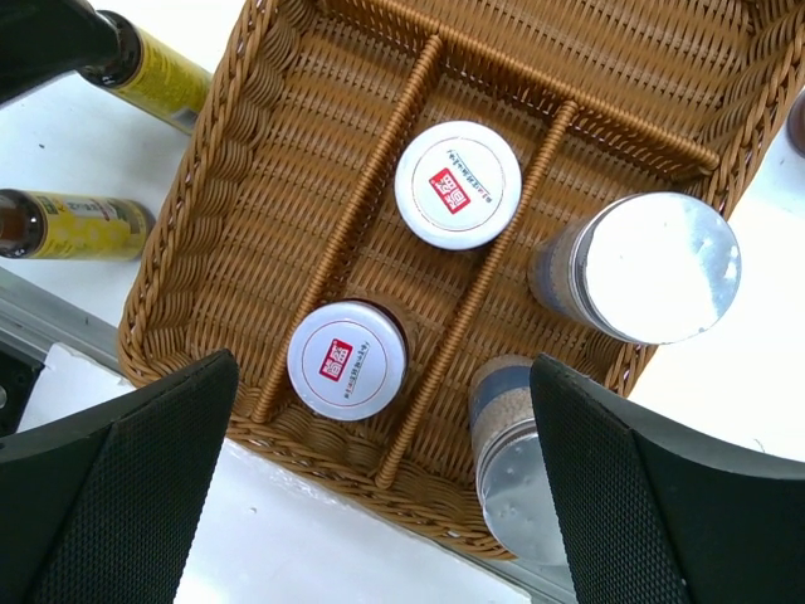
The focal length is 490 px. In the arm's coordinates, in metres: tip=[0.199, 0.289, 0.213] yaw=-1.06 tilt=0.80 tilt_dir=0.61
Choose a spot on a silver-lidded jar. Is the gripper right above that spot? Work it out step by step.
Silver-lidded jar: at (647, 271)
Going straight down, the gripper lands at: (422, 308)
Offset right in the image: about 0.092 m
Offset up in the image: about 0.029 m
Image right, in the arm's axes = (cos(yaw), sin(yaw)) = (cos(-1.06), sin(-1.06)) = (0.489, -0.872)
Image up, in the arm's axes = (-sin(yaw), cos(yaw)) = (0.872, 0.489)
Move = offset right * image right + offset up * image up = 0.092 * (0.489, -0.872) + 0.029 * (0.872, 0.489) = (0.070, -0.066) m
Goal = tip + move = (0.199, 0.289) + (0.070, -0.066) = (0.269, 0.223) m
Distance to move = sqrt(0.070^2 + (-0.066)^2) = 0.096 m
Lined up (within 0.02 m)? 0.096 >= 0.02, so no
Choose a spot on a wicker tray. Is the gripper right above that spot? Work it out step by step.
Wicker tray: at (325, 112)
Going straight down, the gripper lands at: (422, 308)
Offset right in the image: about -0.068 m
Offset up in the image: about 0.131 m
Image right, in the arm's axes = (cos(yaw), sin(yaw)) = (cos(-1.06), sin(-1.06)) = (0.489, -0.872)
Image up, in the arm's axes = (-sin(yaw), cos(yaw)) = (0.872, 0.489)
Move = offset right * image right + offset up * image up = -0.068 * (0.489, -0.872) + 0.131 * (0.872, 0.489) = (0.081, 0.123) m
Goal = tip + move = (0.199, 0.289) + (0.081, 0.123) = (0.280, 0.412) m
Distance to move = sqrt(0.081^2 + 0.123^2) = 0.147 m
Lined up (within 0.02 m)? 0.147 >= 0.02, so no
